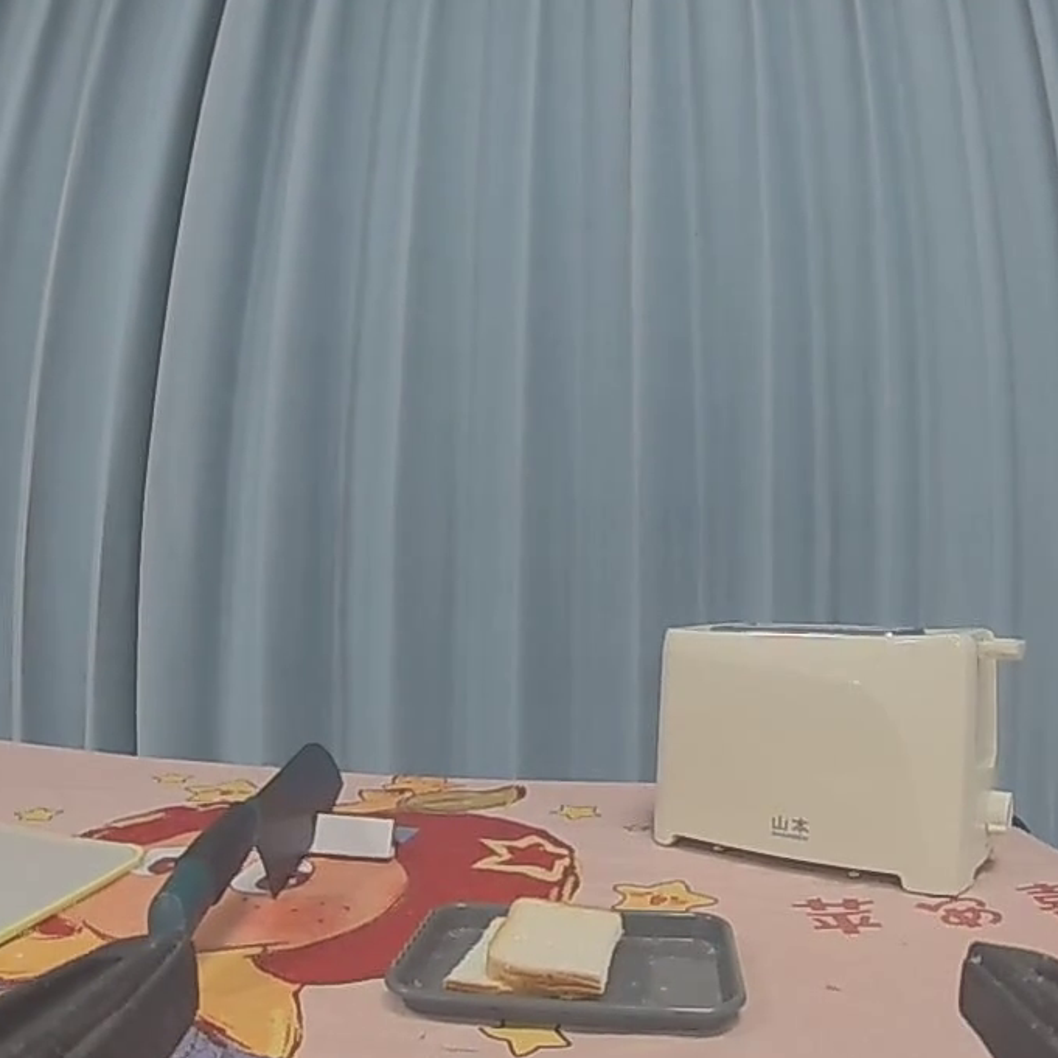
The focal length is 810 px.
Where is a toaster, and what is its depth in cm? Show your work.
Position in the image: (850, 751)
Endpoints: (826, 865), (844, 628)
Apparent size = √((844 − 826)² + (865 − 628)²) = 238 px
Actual size ≈ 15.4 cm
Depth = focal length × actual size / apparent size = 810 × 15.4 / 238 = 52.4 cm
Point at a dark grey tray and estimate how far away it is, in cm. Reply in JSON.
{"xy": [673, 982], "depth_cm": 35.2}
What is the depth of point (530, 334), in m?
1.273
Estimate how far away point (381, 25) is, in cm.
132.4
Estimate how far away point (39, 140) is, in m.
1.353
